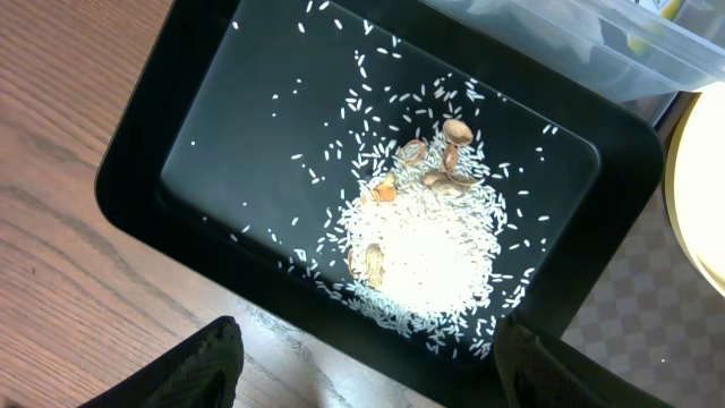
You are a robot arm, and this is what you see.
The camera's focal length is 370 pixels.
Q: depth of the point at (178, 314)
Tell me briefly.
A: Roughly 0.257 m from the viewpoint.
Q: please estimate depth for the point at (599, 355)
Tell me briefly.
A: 0.240 m.
Q: Work out how far the point at (432, 126) is from the camera's viewpoint. Tell me briefly.
A: Maybe 0.230 m.
Q: How far into the scene is the point at (343, 17), counting from the camera? Answer in a sentence.
A: That's 0.228 m.
Q: What distance is the point at (349, 319) from the camera at? Tell me briefly.
A: About 0.240 m from the camera.
Q: How much is the distance from the point at (599, 355) to the point at (343, 17)? Tell me briefly.
A: Looks like 0.274 m.
Q: depth of the point at (233, 105)
Tell me briefly.
A: 0.238 m or so.
Q: The point at (368, 104) is how far from the camera? Tell me briefly.
A: Depth: 0.232 m.
